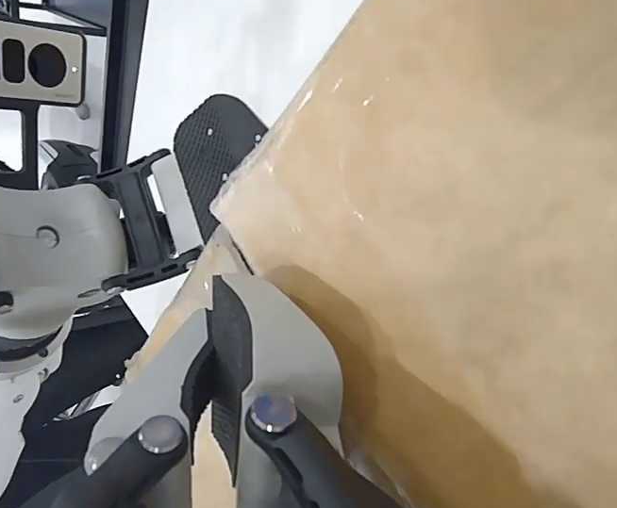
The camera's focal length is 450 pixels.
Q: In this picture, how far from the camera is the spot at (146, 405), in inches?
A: 3.4 in
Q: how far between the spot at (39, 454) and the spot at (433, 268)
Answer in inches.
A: 31.0 in
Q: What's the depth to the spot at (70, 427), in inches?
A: 28.2 in
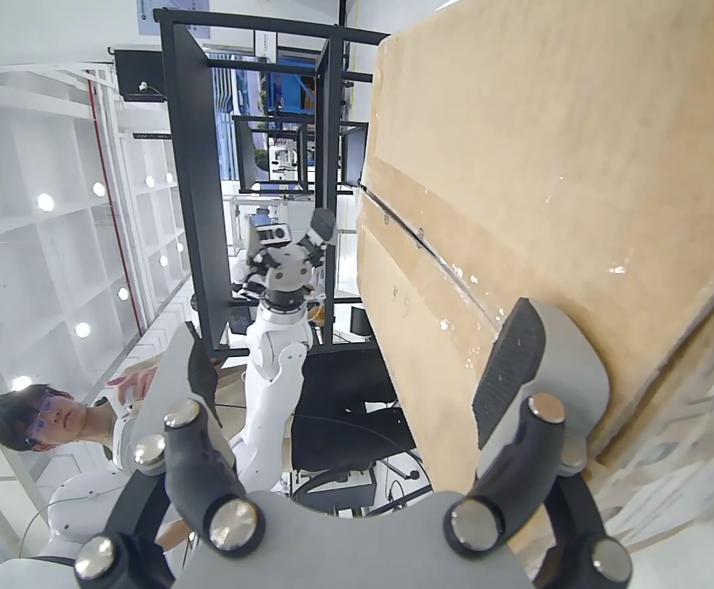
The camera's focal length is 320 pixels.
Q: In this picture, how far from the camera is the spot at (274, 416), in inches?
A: 21.9 in
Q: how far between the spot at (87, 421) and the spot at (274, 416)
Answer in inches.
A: 28.7 in
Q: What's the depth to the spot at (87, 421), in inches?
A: 35.8 in
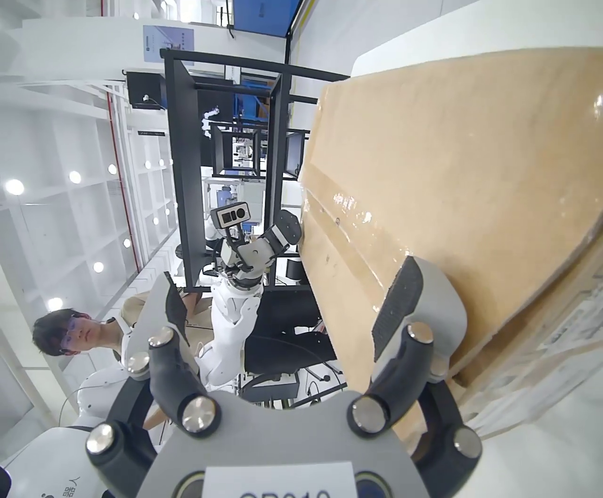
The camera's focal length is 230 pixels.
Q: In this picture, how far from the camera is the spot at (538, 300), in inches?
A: 2.7 in
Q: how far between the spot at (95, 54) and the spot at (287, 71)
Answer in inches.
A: 116.6 in
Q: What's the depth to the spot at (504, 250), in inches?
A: 2.9 in
